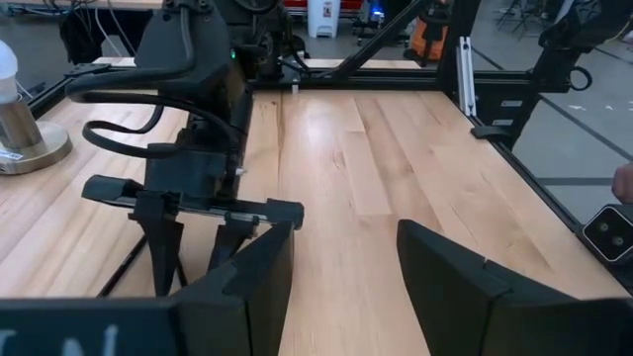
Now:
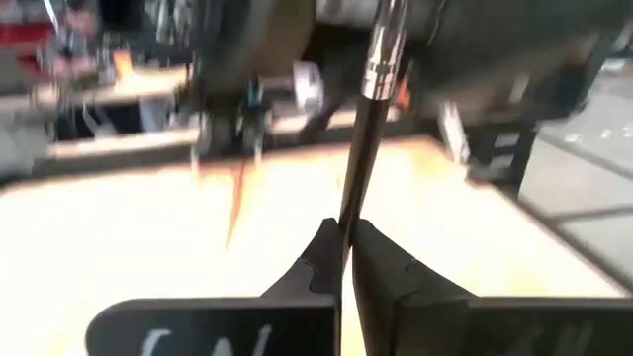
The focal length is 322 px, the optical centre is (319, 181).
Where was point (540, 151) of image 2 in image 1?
[542, 115]
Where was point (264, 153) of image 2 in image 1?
[300, 90]
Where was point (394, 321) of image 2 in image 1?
on the gripper
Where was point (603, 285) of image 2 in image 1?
[550, 220]
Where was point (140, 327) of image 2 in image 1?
on the gripper
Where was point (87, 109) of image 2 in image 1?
[99, 12]
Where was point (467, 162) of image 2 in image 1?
[473, 120]
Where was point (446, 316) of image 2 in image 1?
on the gripper
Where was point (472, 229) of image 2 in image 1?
[468, 173]
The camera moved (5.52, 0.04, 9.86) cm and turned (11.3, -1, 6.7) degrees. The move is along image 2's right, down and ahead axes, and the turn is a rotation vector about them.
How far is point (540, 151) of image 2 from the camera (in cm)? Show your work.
Same point in image 1: (542, 115)
Lens distortion: small
Corrected for the turn = (542, 115) rotated by (-11.3, 1, -6.7) degrees = (539, 154)
Shift in y = 154 - 151 = 3 px, too small to triangulate
Depth by eye ≈ 245.5 cm
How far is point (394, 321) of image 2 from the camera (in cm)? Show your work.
Same point in image 1: it moves with the camera, so can't triangulate
Depth by eye ≈ 6.1 cm
